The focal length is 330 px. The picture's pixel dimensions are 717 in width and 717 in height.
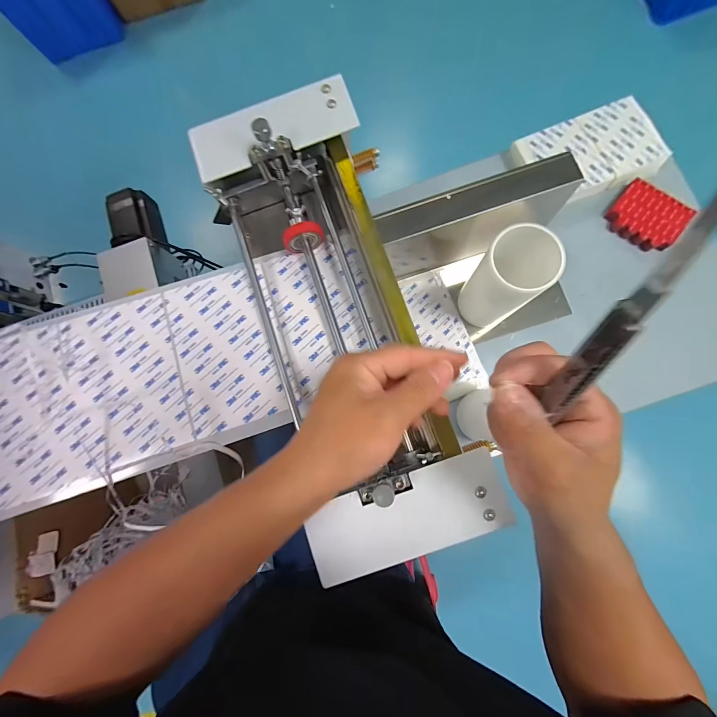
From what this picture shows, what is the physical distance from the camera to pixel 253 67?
5.353 feet

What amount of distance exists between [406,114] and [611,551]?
2.043 m

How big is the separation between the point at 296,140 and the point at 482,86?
67.74 inches

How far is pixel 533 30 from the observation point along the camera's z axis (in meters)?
1.395

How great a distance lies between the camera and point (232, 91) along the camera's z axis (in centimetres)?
166.1

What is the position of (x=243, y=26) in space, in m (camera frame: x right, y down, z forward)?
(-0.530, -1.532, 1.528)

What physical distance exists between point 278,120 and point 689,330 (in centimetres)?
77.1

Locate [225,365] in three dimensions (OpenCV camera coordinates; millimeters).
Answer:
(-157, 8, 390)

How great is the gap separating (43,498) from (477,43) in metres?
2.095

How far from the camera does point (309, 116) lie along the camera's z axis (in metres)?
0.360

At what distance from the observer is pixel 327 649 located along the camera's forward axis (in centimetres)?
32.9

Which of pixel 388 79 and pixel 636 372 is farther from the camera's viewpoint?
pixel 388 79

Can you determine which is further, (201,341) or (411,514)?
(201,341)

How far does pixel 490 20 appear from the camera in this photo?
141.2cm

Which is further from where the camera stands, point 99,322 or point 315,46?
point 315,46

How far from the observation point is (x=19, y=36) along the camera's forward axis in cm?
135.1

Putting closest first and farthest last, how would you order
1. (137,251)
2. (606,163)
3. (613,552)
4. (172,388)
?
(613,552) → (172,388) → (606,163) → (137,251)

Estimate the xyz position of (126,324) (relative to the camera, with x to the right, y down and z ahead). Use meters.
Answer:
(-0.282, -0.042, 0.402)

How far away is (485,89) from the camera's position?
5.148 ft

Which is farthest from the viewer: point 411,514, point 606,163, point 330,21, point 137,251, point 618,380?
point 330,21

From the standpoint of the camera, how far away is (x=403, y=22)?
1.467m

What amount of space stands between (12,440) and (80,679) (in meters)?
0.295

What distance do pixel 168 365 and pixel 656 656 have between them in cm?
50.5
